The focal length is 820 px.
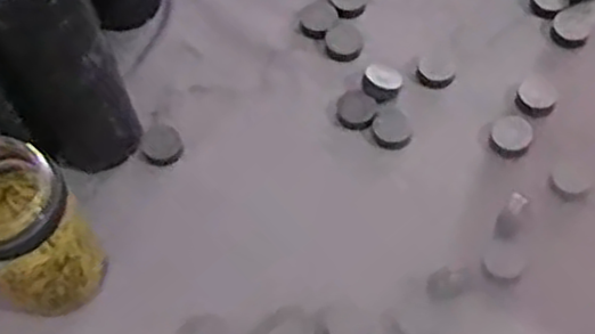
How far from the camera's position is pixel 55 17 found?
1.748ft

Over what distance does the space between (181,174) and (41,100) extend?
0.430 ft

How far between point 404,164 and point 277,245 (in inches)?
4.73

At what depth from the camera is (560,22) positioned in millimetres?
713

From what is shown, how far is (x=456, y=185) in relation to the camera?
641 millimetres

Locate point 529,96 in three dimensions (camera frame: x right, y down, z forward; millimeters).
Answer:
(191, -58, 676)

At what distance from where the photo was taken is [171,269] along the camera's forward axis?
638 mm

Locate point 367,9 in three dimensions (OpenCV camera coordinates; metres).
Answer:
(0.062, -0.139, 0.731)

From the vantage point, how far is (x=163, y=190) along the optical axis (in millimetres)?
668

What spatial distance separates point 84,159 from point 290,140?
164 millimetres

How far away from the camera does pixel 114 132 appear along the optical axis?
0.649 metres

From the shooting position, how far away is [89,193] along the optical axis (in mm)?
654

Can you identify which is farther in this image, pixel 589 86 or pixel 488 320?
pixel 589 86

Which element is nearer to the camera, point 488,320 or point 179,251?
point 488,320

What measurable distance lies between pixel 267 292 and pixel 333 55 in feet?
0.728

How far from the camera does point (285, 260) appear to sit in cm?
62.8

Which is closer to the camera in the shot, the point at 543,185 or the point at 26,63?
the point at 26,63

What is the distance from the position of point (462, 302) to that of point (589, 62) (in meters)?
0.256

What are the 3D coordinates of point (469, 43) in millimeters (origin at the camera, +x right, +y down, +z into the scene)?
(146, -105, 702)

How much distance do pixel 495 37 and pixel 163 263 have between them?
0.337 metres

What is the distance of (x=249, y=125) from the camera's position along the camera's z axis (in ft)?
2.260
